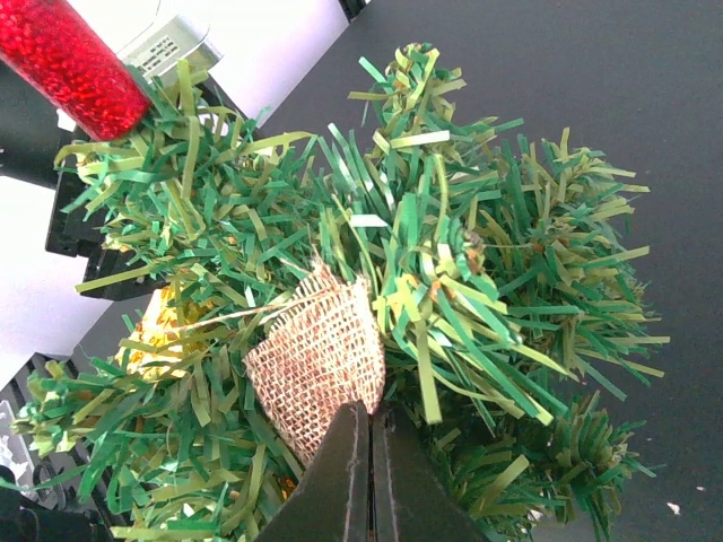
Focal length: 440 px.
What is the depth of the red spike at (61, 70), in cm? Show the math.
Real span: about 1.2 cm
Opposite edges: (42, 93), (95, 32)
Span in pixels = sqrt((95 - 42)^2 + (93 - 32)^2) = 81 px
Depth = focal length * real span / span in pixels = 440 * 1.2 / 81 = 6.5 cm
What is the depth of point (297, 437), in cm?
9.4
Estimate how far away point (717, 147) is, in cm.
33.4
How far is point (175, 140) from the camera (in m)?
0.08
